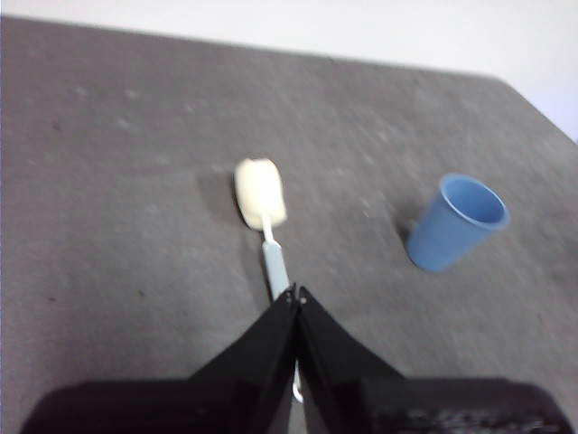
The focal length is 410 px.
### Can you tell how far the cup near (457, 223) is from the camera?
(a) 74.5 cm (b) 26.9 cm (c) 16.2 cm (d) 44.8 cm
(d)

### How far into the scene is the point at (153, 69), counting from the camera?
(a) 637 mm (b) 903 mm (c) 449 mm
(a)

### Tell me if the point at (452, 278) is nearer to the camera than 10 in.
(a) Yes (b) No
(b)

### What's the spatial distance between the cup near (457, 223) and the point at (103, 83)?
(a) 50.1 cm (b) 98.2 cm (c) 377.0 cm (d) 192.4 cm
(a)

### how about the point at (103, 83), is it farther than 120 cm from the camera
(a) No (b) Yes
(a)

